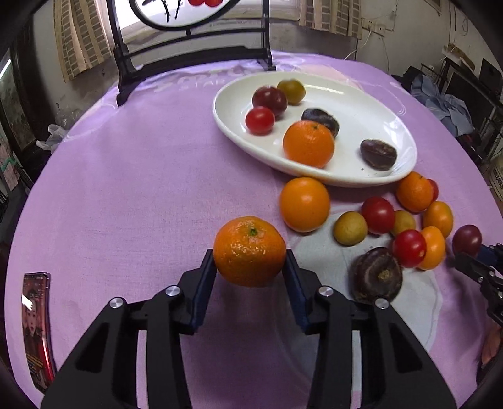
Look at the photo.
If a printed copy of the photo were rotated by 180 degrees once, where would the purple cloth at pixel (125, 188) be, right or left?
right

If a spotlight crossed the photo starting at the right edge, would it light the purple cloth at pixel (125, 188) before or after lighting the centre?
after

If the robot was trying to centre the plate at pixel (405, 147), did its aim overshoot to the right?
no

